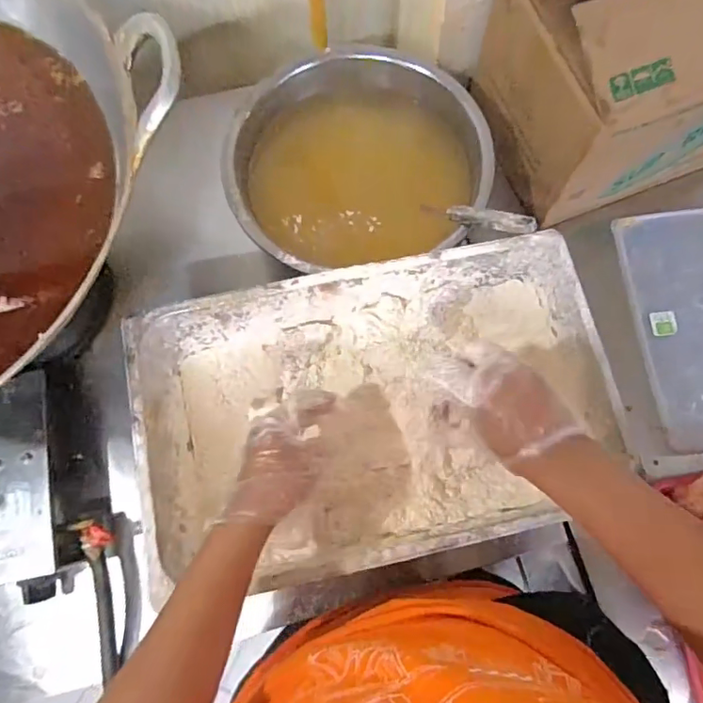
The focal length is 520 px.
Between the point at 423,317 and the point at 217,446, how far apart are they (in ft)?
1.046

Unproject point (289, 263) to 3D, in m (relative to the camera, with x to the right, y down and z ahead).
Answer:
(-0.071, -0.104, 0.649)

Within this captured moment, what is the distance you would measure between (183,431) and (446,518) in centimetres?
33.9

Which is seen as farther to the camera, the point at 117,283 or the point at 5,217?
the point at 117,283

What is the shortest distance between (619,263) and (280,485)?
0.613m

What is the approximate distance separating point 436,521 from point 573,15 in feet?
1.858

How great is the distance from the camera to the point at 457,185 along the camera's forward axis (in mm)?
751

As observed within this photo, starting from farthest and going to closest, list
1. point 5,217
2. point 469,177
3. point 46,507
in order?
point 469,177, point 46,507, point 5,217

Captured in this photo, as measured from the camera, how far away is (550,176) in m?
0.695

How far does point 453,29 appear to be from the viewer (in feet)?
2.426

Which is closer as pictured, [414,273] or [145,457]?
[145,457]

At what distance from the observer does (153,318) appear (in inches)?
24.19

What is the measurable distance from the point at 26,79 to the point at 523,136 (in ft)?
1.931

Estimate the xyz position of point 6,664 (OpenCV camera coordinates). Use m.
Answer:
(-0.412, 0.379, 0.646)

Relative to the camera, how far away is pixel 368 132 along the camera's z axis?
75.7cm

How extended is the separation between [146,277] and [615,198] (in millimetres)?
691

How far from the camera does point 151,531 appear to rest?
0.542 metres

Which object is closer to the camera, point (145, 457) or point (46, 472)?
point (145, 457)

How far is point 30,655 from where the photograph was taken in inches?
25.78

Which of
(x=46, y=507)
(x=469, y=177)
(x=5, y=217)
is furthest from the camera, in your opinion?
(x=469, y=177)

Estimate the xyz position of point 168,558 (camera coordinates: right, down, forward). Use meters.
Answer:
(-0.185, 0.215, 0.546)

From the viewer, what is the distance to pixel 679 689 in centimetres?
58.0

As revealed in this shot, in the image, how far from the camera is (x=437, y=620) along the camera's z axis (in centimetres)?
41.6
